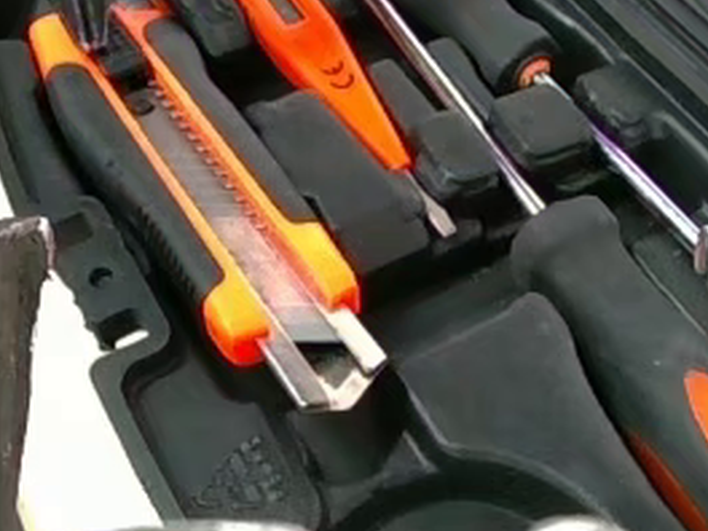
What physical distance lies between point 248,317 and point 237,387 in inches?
0.53

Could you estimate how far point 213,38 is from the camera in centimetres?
26.1

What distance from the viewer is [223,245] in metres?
0.214

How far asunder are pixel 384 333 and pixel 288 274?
26mm

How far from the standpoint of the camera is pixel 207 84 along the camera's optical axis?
0.807 ft

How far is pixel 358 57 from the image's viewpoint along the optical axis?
0.256 metres

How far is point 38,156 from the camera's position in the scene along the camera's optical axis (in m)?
0.232

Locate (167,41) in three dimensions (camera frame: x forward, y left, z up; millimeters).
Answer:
(257, 46, 55)

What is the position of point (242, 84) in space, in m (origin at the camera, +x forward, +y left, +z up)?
(0.265, 0.028, 0.046)

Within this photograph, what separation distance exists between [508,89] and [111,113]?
0.093m

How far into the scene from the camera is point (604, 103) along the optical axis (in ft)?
0.786

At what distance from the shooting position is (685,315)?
20.9cm

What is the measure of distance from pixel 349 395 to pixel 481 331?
2.9cm

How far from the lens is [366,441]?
197mm

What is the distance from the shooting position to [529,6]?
26.4 centimetres

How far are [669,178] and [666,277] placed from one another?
29 mm

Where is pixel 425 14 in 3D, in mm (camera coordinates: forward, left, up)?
(264, -18, 63)

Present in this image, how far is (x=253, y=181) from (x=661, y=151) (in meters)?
0.091
